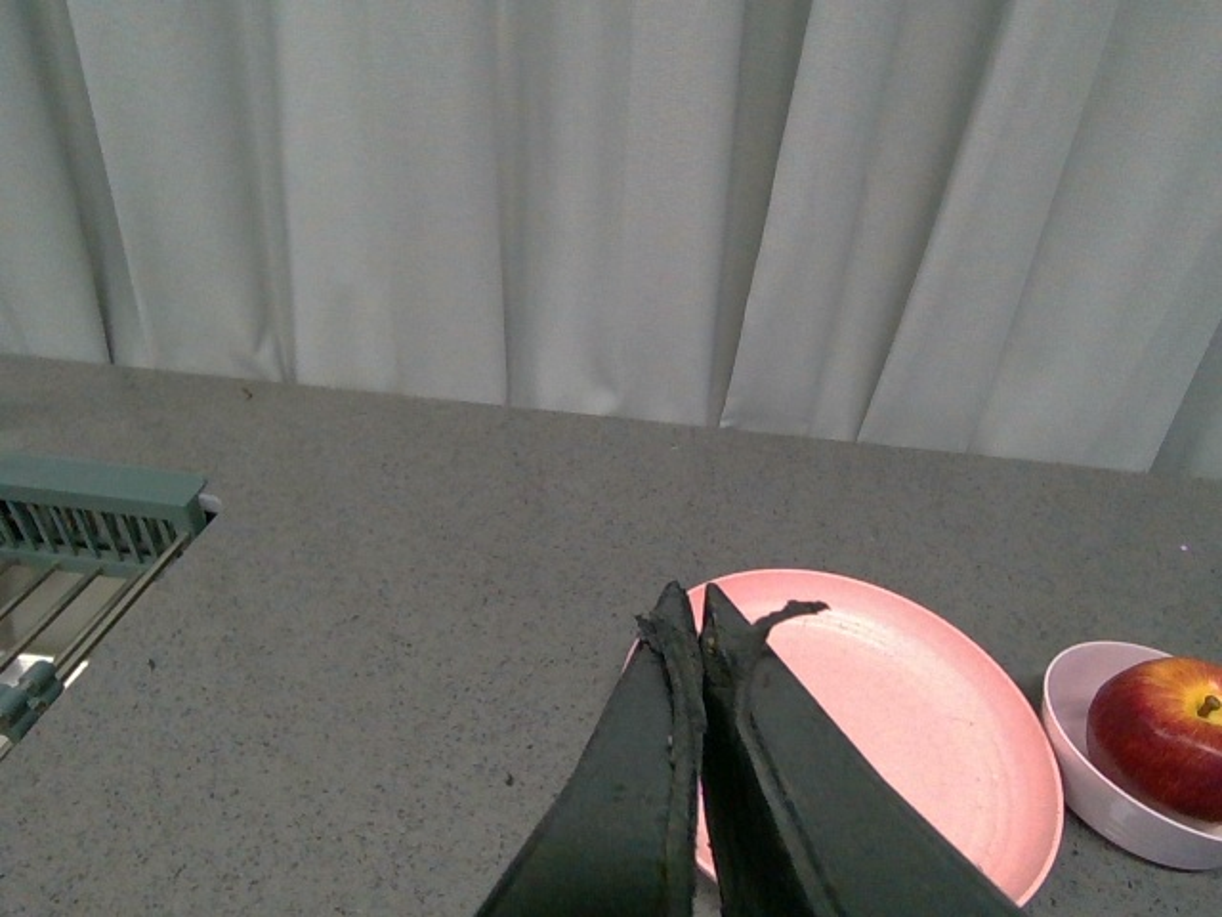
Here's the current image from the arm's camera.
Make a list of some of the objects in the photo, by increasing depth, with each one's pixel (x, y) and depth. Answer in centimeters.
1. red apple: [1154, 728], 36.7 cm
2. pink bowl: [1072, 681], 43.5 cm
3. pink plate: [932, 713], 43.9 cm
4. white curtain: [980, 226], 57.8 cm
5. green dish rack: [81, 541], 62.3 cm

